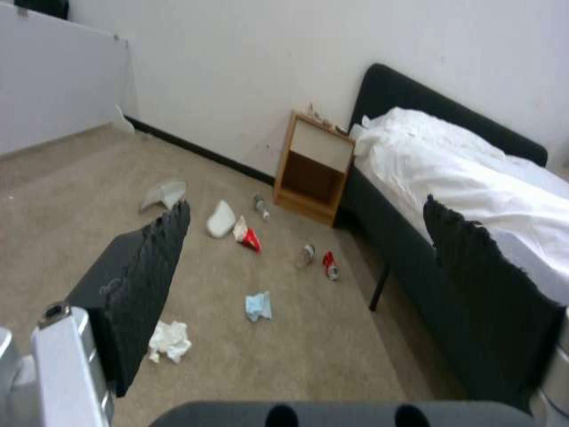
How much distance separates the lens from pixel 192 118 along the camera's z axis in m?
1.961

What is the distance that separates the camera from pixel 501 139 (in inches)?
80.80

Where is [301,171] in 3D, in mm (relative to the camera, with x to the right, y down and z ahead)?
(100, -209, 1843)

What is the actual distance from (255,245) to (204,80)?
3.617ft

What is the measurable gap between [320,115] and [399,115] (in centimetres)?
53.1

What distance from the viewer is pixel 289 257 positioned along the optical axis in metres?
1.323

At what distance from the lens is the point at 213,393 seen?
2.169 feet

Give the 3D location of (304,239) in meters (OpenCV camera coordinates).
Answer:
(0.099, 0.099, 1.535)

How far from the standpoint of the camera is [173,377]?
25.72 inches

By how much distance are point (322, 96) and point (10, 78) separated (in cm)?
157.6

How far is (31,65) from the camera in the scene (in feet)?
3.608

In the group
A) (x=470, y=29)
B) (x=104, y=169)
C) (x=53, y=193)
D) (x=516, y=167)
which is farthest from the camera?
(x=470, y=29)

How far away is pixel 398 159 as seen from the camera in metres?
1.254

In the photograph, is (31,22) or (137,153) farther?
(137,153)

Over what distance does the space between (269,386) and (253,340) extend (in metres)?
0.132

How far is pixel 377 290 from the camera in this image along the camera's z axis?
3.985 ft

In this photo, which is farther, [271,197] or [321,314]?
[271,197]

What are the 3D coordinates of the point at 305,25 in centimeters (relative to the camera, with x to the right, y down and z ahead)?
(12.7, -92.2, 184.7)

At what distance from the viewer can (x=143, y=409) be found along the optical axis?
57.6cm

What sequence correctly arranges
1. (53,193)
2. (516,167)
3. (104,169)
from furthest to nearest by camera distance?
(516,167)
(104,169)
(53,193)

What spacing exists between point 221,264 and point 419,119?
134.0 centimetres

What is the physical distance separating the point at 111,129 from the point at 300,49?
4.134 feet

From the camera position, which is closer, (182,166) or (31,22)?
(31,22)
